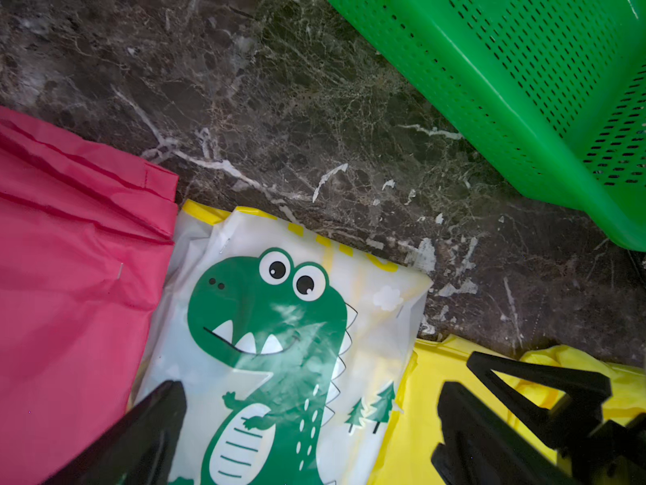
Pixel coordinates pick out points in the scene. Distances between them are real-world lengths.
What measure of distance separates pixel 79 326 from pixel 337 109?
0.764ft

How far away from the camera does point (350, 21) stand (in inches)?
8.05

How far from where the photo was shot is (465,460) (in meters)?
0.087

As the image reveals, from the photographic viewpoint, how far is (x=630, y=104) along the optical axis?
0.273 m

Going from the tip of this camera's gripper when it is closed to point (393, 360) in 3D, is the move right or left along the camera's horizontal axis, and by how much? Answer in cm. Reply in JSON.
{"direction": "right", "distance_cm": 6.0}

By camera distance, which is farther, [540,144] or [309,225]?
[309,225]

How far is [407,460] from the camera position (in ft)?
0.902

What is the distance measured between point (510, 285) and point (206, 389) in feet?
1.015

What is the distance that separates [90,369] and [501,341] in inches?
14.84

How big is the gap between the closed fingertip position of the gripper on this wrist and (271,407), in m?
0.117

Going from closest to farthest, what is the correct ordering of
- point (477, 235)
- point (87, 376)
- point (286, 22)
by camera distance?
1. point (87, 376)
2. point (286, 22)
3. point (477, 235)

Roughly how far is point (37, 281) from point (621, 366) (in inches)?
23.16

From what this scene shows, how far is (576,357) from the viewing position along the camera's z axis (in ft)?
1.037

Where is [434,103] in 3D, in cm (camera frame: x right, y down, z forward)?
(9.2, -10.8, 23.0)

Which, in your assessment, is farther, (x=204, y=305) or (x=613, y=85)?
(x=613, y=85)

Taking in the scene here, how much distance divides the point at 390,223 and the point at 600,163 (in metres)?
0.204

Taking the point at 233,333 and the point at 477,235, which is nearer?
the point at 233,333

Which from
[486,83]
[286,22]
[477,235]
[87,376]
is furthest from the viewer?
[477,235]

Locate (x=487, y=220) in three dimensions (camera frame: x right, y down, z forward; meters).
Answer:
(0.165, -0.020, 0.281)

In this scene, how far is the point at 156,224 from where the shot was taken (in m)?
0.176

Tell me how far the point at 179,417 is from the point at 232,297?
9.6 centimetres

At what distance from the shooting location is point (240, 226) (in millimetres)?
185

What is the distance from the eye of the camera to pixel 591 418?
0.605 feet

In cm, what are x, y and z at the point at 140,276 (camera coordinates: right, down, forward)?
(-12.0, 2.1, 17.3)

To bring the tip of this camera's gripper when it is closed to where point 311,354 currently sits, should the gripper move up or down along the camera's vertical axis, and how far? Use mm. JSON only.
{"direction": "down", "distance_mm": 25}

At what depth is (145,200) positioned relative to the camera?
6.85 inches

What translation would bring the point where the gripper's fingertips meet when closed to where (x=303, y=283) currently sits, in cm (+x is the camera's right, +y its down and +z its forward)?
(-1.0, -2.3, 9.5)
